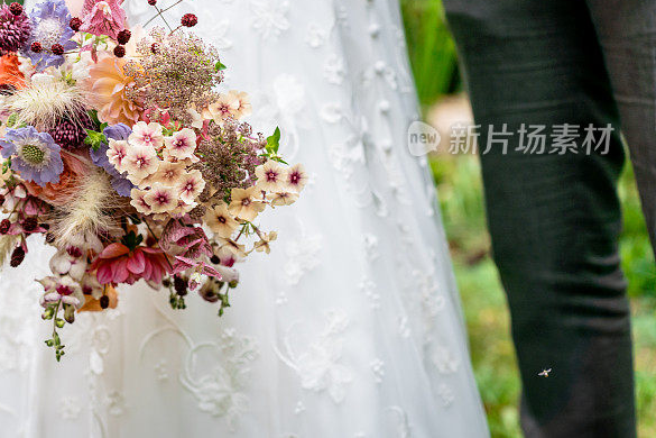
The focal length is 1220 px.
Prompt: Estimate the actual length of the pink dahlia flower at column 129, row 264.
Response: 7.2 cm.

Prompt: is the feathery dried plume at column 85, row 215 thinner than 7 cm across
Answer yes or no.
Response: Yes.

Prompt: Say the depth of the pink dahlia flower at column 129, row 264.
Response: 113.9 cm.

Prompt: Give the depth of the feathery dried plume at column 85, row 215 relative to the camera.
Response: 111.6 cm.

